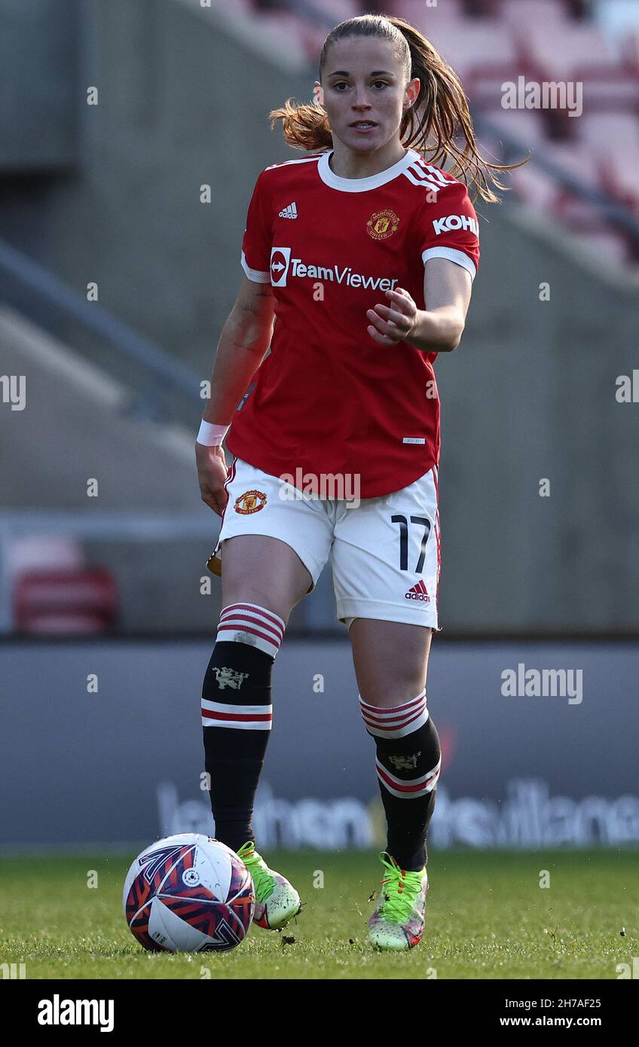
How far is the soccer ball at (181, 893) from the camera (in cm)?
313.5
